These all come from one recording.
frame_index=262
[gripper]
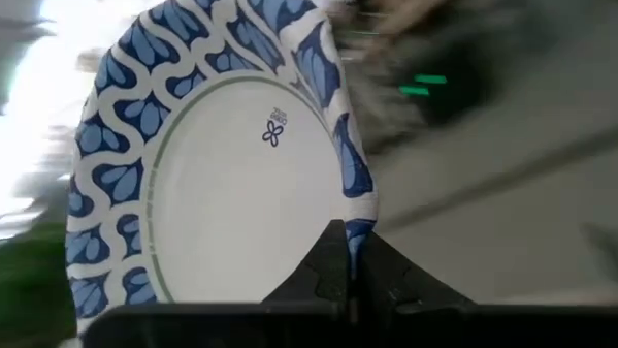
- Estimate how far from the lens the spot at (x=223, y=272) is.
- Around 0.169 m
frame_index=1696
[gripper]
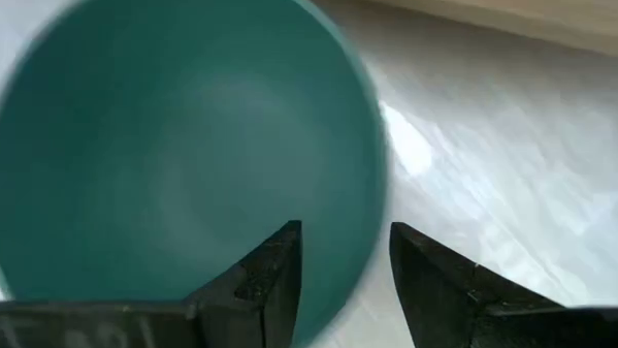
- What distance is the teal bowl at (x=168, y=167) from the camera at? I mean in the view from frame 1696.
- Around 0.177 m
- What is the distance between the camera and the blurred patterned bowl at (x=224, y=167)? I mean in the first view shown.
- Around 0.174 m
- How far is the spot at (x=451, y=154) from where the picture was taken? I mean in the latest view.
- Around 0.166 m
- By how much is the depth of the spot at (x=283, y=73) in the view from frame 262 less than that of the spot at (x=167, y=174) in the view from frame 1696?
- 0.027 m
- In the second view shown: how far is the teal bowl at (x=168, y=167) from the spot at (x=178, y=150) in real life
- Around 0.010 m
